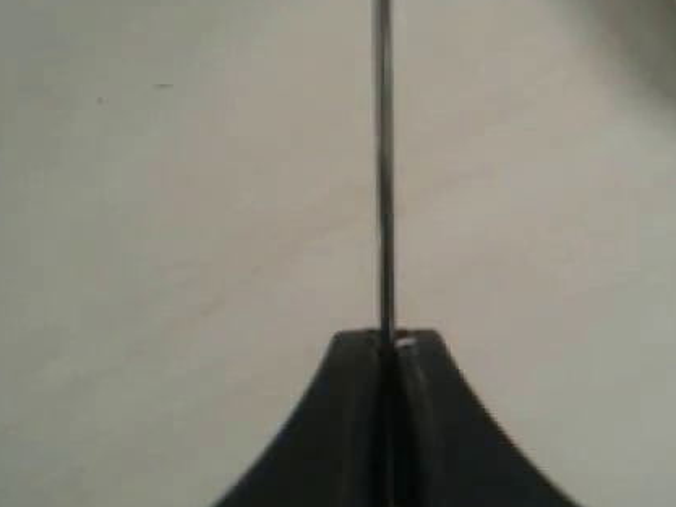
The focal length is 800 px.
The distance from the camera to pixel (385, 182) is 197 millimetres.
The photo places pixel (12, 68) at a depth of 213 millimetres.
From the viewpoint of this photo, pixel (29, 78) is 212 millimetres away.
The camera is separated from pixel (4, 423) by 213 millimetres.
